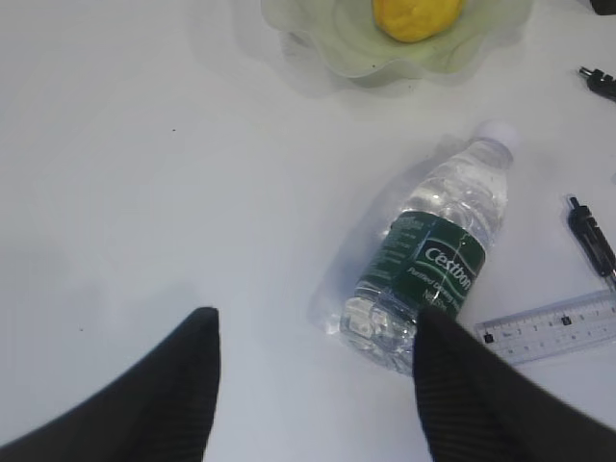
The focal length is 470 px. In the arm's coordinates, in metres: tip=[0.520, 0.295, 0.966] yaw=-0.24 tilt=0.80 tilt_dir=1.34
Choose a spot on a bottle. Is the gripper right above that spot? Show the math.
Bottle: pixel (428, 260)
Where the gripper would land: (314, 395)
Error right in the image ≈ 0.065 m
Error up in the image ≈ 0.068 m
Image right, in the arm's axes = (cos(yaw), sin(yaw)) = (cos(-0.24), sin(-0.24)) = (0.971, -0.238)
Image up, in the arm's axes = (-sin(yaw), cos(yaw)) = (0.238, 0.971)
Move = error right × image right + error up × image up = 0.065 × (0.971, -0.238) + 0.068 × (0.238, 0.971) = (0.079, 0.051) m
Target = tip + move = (0.520, 0.295) + (0.079, 0.051) = (0.599, 0.346) m
Distance to move = √(0.079² + 0.051²) = 0.094 m
Lined up (within 0.02 m)? 0.094 ≥ 0.02, so no
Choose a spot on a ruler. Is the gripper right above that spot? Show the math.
Ruler: pixel (580, 322)
Where the gripper would land: (314, 395)
Error right in the image ≈ 0.172 m
Error up in the image ≈ 0.046 m
Image right, in the arm's axes = (cos(yaw), sin(yaw)) = (cos(-0.24), sin(-0.24)) = (0.971, -0.238)
Image up, in the arm's axes = (-sin(yaw), cos(yaw)) = (0.238, 0.971)
Move = error right × image right + error up × image up = 0.172 × (0.971, -0.238) + 0.046 × (0.238, 0.971) = (0.178, 0.004) m
Target = tip + move = (0.520, 0.295) + (0.178, 0.004) = (0.698, 0.299) m
Distance to move = √(0.178² + 0.004²) = 0.178 m
Lined up (within 0.02 m)? 0.178 ≥ 0.02, so no
